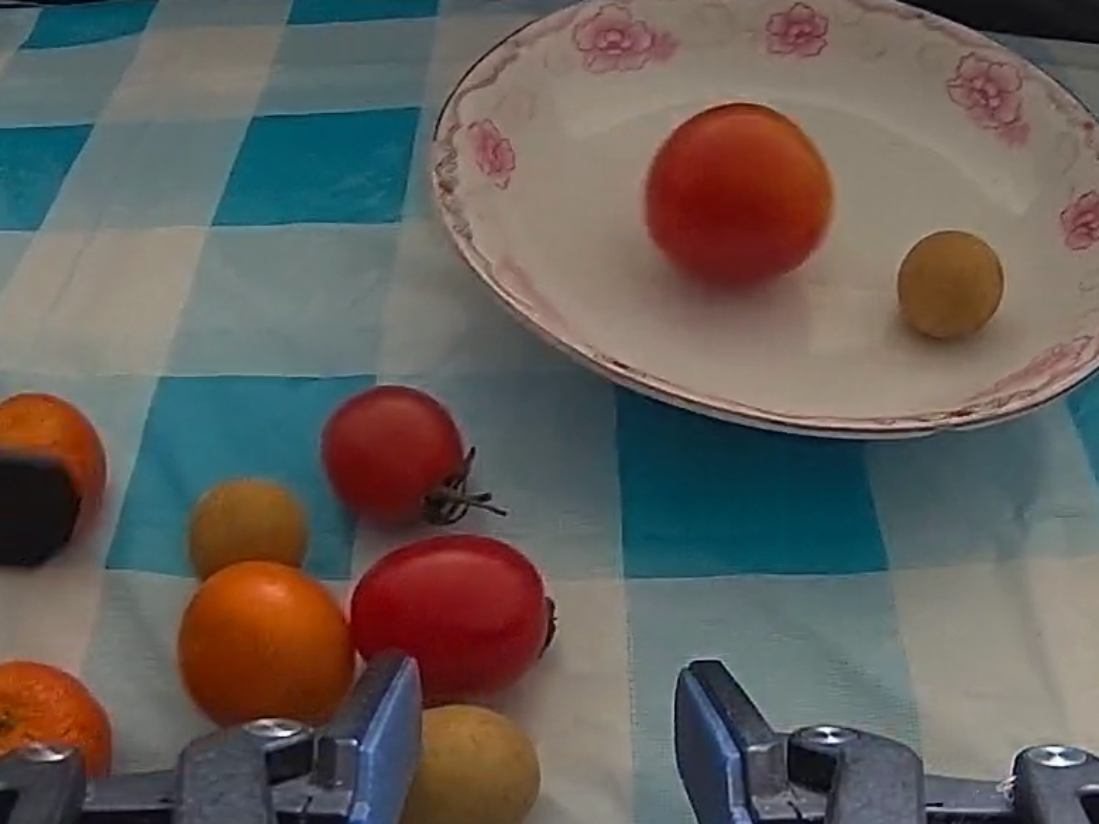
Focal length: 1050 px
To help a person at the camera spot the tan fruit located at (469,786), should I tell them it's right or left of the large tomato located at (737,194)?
left
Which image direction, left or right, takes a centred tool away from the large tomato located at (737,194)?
left
